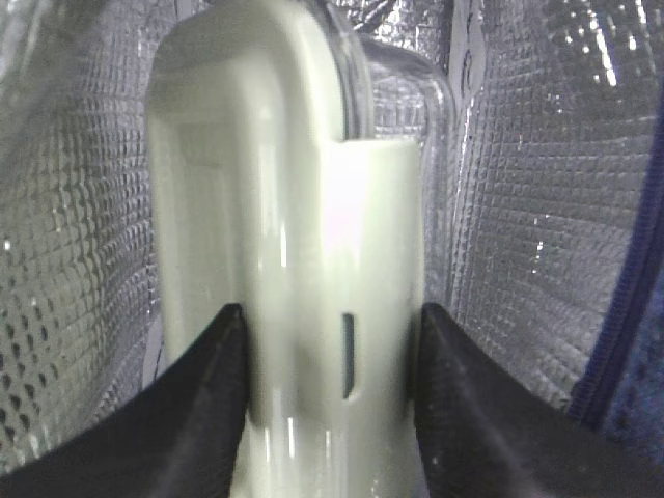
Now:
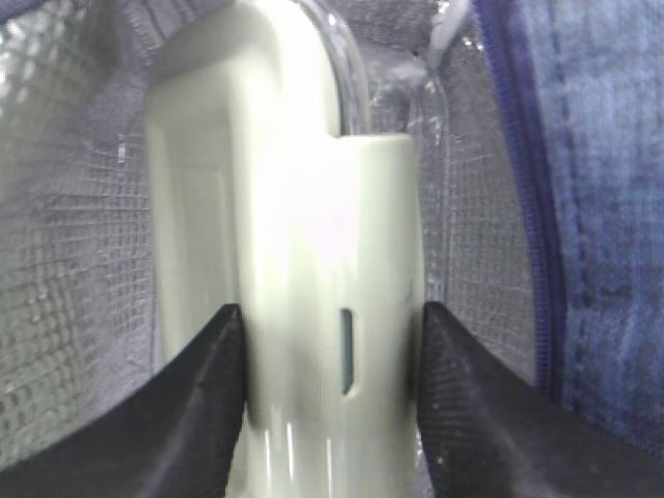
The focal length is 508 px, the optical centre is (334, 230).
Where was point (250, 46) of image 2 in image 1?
moved
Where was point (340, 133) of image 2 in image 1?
moved
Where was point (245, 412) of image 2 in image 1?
moved
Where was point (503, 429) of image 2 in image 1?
on the gripper
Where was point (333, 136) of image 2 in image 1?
moved
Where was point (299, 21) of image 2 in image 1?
moved
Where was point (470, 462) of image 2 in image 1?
on the gripper
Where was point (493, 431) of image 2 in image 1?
on the gripper
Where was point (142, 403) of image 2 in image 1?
on the gripper
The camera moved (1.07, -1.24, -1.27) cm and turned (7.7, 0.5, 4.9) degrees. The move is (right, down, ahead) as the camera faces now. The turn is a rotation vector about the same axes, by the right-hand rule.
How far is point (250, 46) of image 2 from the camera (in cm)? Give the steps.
Match in image 1: it moved, so can't triangulate
Estimated depth ≈ 10.0 cm
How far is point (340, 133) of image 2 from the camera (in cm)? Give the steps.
Match in image 1: it moved, so can't triangulate
Estimated depth ≈ 10.0 cm
